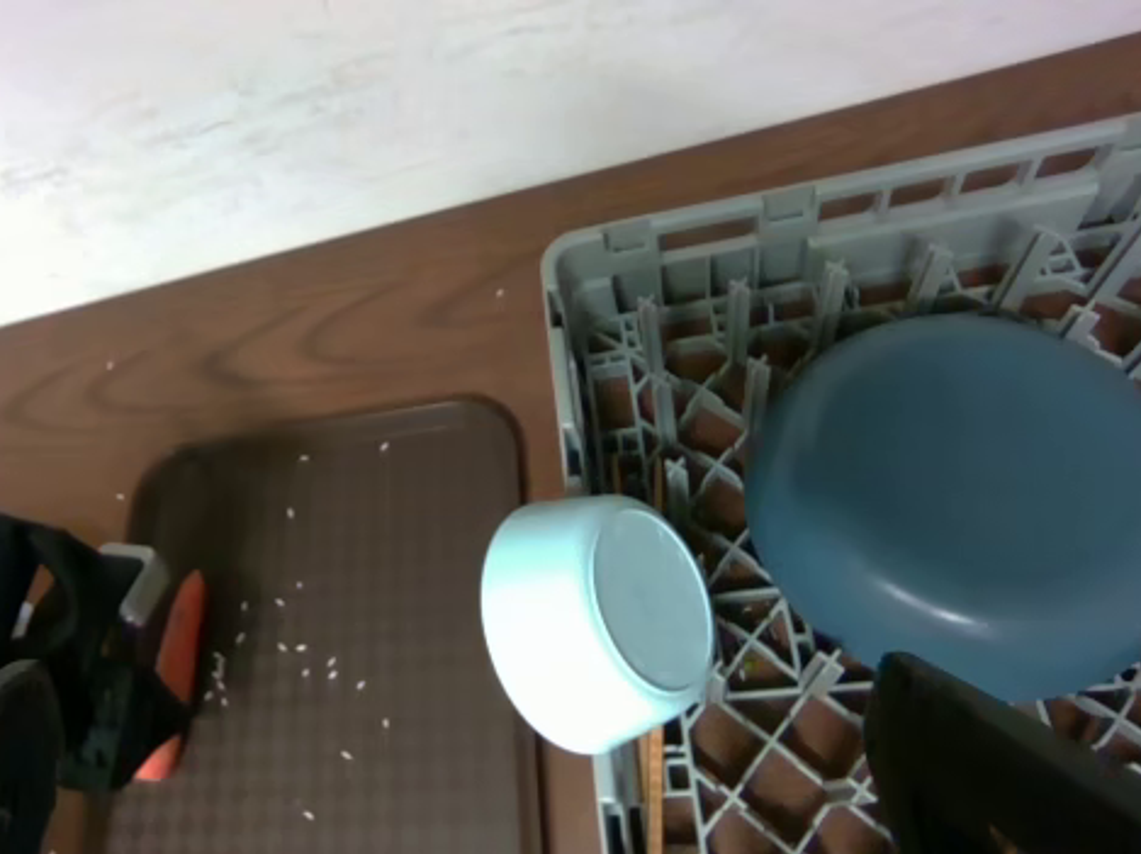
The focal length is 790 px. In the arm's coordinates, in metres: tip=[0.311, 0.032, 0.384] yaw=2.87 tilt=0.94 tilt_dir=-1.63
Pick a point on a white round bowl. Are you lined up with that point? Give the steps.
White round bowl: pixel (599, 628)
Going straight down, the gripper lands at: (666, 820)
Offset right in the picture ≈ -0.009 m
Offset up in the picture ≈ 0.067 m
Picture right, in the arm's axes = (cos(yaw), sin(yaw)) = (cos(2.87), sin(2.87)) = (-0.963, 0.268)
Picture up, in the arm's axes = (-sin(yaw), cos(yaw)) = (-0.268, -0.963)
Move = offset right × picture right + offset up × picture up = -0.009 × (-0.963, 0.268) + 0.067 × (-0.268, -0.963) = (-0.009, -0.067) m
Goal = tip + move = (0.311, 0.032) + (-0.009, -0.067) = (0.302, -0.035) m
Length of the move = √((-0.009)² + (-0.067)²) = 0.068 m
Lined up (within 0.02 m)? 0.068 ≥ 0.02, so no
